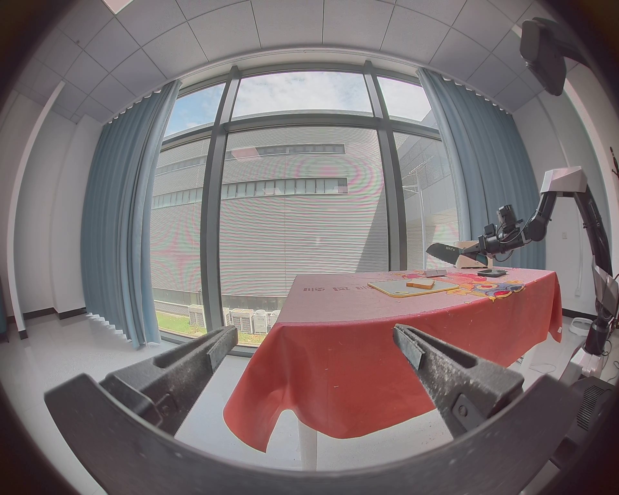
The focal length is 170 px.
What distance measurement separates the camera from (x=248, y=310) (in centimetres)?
131.4

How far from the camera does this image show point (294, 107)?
1.289m

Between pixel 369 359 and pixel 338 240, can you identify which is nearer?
pixel 369 359

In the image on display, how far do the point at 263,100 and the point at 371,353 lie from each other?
2004 millimetres

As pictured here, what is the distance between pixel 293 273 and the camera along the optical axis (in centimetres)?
130.6

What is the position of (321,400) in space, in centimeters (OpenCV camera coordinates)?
(2.2, 27.0, 23.1)

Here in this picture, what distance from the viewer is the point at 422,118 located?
49.43 inches

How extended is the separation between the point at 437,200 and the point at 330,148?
3.457 feet

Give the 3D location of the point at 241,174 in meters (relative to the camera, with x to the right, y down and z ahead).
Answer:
(-0.574, -0.619, 1.304)

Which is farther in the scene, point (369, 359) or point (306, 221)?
point (306, 221)

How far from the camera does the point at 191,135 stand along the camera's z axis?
1.220 metres

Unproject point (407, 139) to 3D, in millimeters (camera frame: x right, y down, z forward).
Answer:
(915, -1006, 1273)

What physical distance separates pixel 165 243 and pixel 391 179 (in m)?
2.063

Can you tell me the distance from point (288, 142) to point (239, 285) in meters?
1.273

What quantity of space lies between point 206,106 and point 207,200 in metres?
1.128

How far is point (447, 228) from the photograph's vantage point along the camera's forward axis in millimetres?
1258

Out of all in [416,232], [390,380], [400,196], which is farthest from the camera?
[416,232]

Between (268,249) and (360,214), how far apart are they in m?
0.780

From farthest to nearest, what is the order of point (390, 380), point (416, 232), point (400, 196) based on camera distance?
point (416, 232) → point (400, 196) → point (390, 380)

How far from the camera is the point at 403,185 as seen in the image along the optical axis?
1264mm

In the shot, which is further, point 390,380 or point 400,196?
point 400,196

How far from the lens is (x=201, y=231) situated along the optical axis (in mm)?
1136

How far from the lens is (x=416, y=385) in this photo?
231 millimetres
